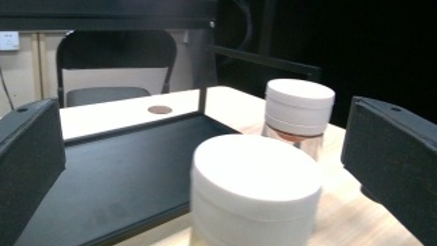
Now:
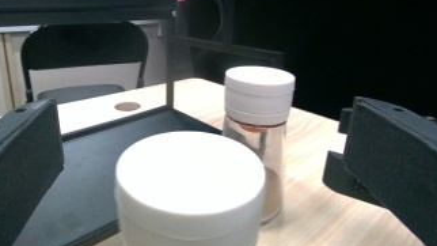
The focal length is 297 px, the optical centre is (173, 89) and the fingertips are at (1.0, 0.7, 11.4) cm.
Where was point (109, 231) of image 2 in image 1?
[154, 222]
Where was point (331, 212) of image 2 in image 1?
[363, 224]
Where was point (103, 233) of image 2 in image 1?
[149, 223]
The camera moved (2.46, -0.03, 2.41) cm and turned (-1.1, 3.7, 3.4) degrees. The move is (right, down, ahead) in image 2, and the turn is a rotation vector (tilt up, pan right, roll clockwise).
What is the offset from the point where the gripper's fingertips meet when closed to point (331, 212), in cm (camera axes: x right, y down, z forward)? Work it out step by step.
Same point in image 1: (363, 224)
Lens distortion: small
With the camera's turn undone = (363, 224) rotated by (1.1, -3.7, -3.4) degrees = (343, 202)
Disparity in x = 343 - 331 = 12 px
Pixels from centre = 343 - 173 = 170 px
Depth = (focal length * move right - pixels from centre * move ahead) / disparity = (297 * 2.46 - 170 * 2.41) / 12 = (730.62 - 409.7) / 12 = 320.92 / 12 = 26.7 cm
Right of the camera: about 14.3 cm
Down from the camera: about 11.3 cm
From the fingertips = (right, down, depth) - fingertips = (14.3, 11.3, 26.7) - (1.0, 0.7, 11.4) = (13.3, 10.6, 15.3) cm
Is that point where the fingertips would close? no
